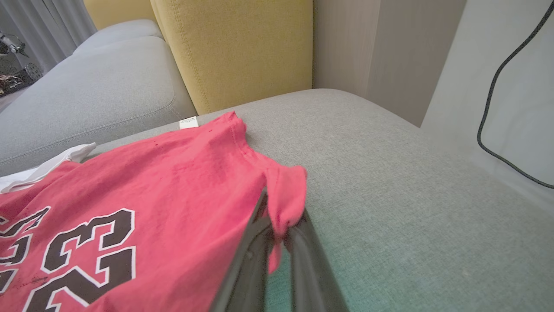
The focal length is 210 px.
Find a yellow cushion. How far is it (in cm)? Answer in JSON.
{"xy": [239, 40], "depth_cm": 42.3}
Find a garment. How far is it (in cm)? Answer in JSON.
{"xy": [122, 231], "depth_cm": 18.3}
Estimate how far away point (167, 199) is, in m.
0.204
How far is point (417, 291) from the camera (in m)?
0.145
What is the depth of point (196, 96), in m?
0.502
